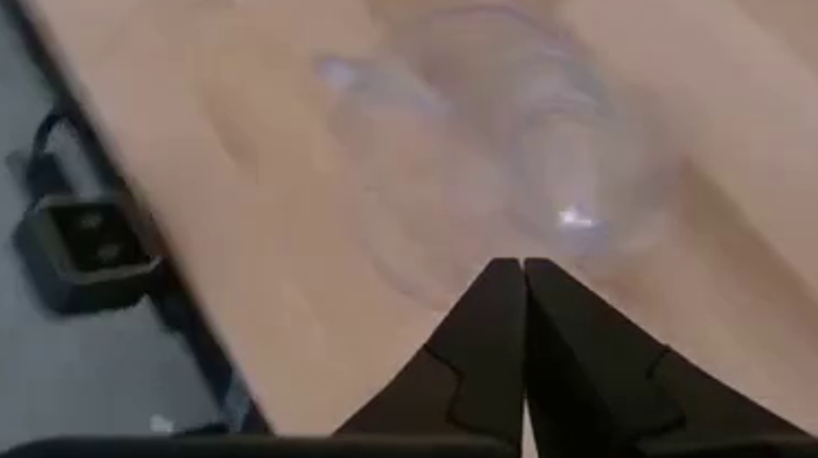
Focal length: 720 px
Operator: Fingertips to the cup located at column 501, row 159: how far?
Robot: That's about 5.6 in.
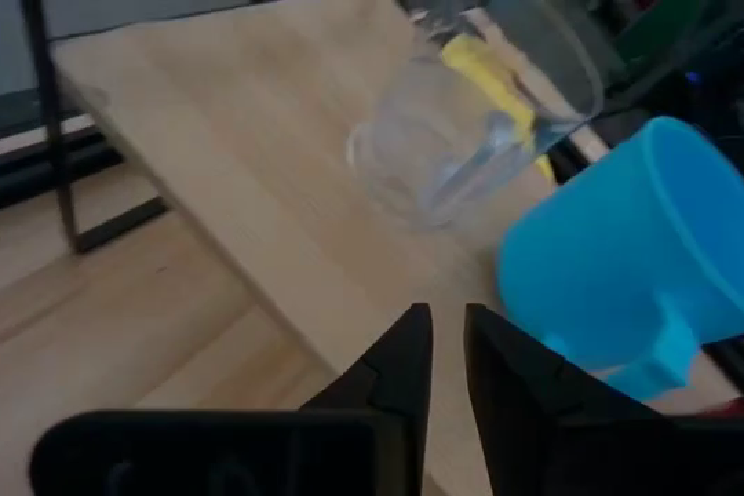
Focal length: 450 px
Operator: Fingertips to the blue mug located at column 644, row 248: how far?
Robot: That's about 3.1 in.
